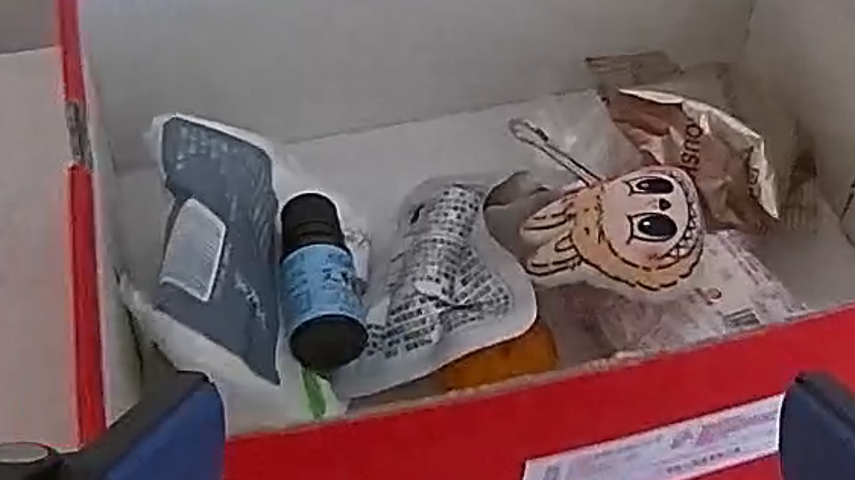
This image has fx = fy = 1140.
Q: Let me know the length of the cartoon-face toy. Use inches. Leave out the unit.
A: 2
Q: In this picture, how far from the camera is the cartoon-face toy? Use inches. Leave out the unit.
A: 13
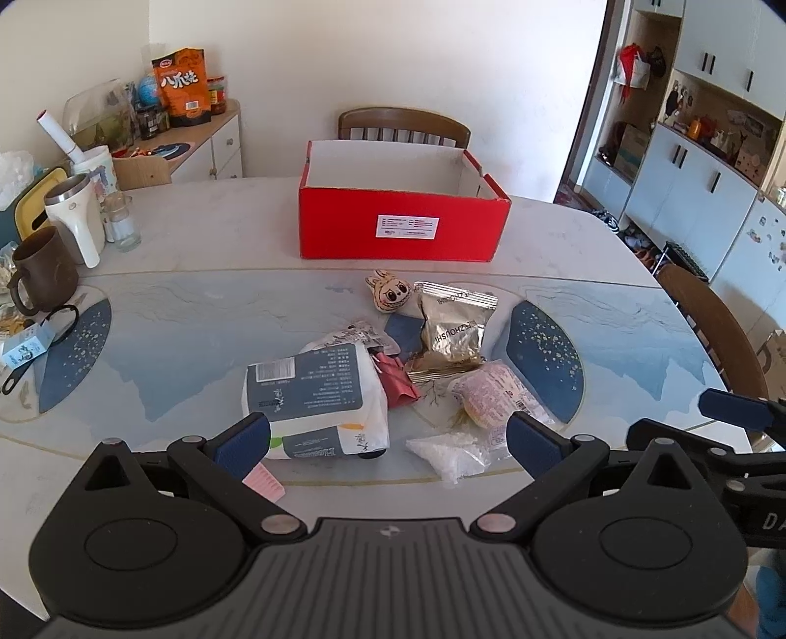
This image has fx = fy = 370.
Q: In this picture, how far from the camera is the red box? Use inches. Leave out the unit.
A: 17
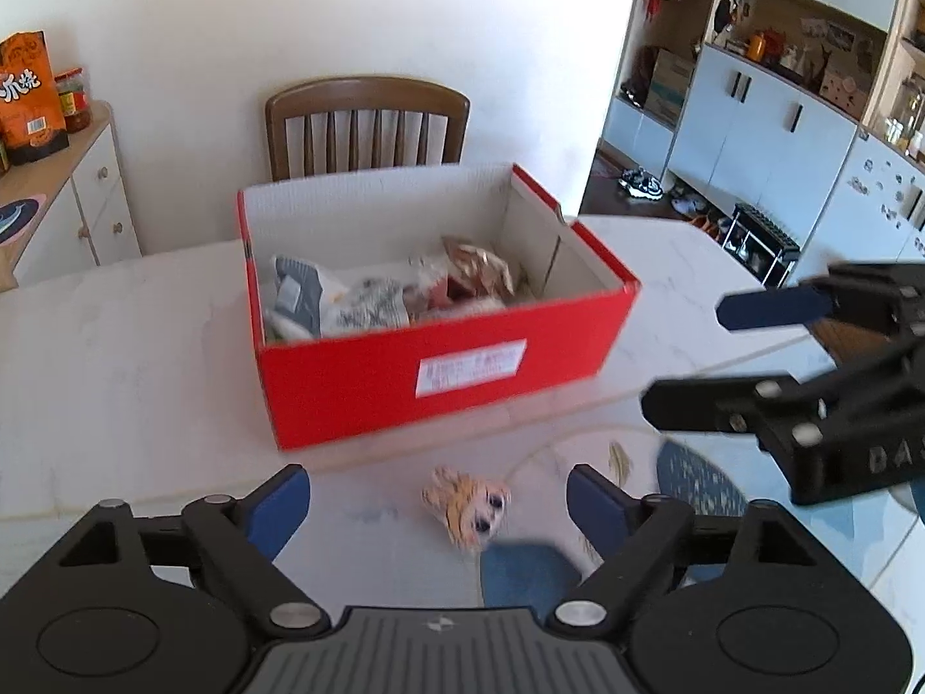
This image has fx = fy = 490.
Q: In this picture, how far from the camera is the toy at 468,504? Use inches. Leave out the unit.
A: 12
